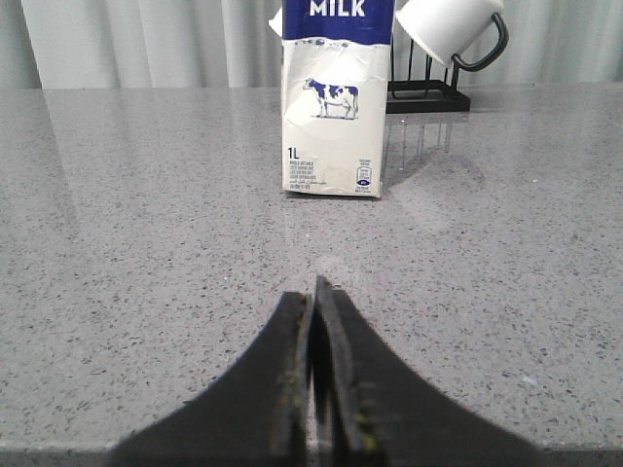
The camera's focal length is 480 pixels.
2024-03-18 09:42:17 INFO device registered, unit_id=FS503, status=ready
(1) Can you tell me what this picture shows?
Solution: A milk carton stands on a speckled grey countertop, with a white cup on a black rack behind it and a dark, blurry gripper in the foreground.
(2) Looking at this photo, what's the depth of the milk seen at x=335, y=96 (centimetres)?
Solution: 32.8 centimetres
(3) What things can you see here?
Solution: Milk carton, white cup, black rack, speckled countertop, dark gripper
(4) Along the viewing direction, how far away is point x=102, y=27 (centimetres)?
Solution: 72.1 centimetres
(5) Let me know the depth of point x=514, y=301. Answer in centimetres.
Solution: 24.5 centimetres
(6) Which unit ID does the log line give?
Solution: FS503
